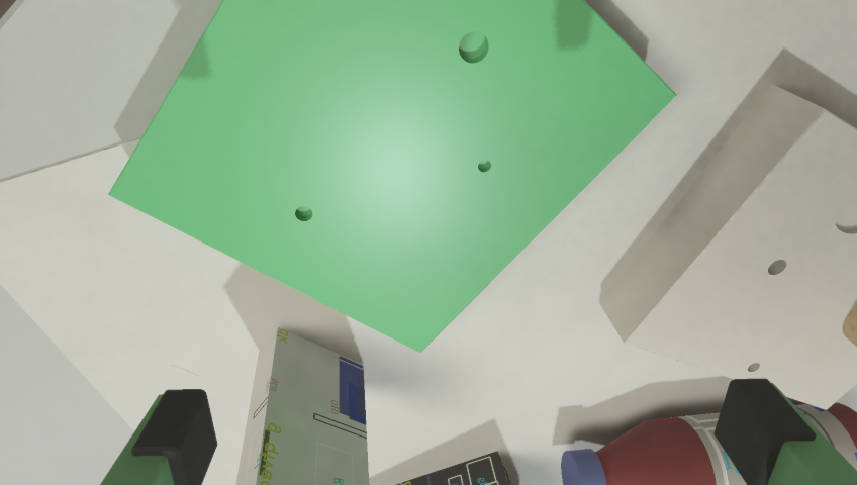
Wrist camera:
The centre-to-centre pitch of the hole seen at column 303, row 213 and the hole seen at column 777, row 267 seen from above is 7 inches.
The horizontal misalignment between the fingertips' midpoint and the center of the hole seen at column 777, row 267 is 6 inches.
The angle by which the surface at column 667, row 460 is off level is 70 degrees.
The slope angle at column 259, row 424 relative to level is 90 degrees.
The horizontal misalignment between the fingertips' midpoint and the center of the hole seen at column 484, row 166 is 1 inch.
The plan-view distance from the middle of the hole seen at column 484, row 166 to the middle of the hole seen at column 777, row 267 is 5 inches.
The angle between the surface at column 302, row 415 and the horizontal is 90 degrees.
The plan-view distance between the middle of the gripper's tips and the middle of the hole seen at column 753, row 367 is 7 inches.
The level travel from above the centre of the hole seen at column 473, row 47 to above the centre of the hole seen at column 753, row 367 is 8 inches.
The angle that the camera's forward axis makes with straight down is 34 degrees.
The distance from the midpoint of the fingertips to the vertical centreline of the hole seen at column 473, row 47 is 2 inches.
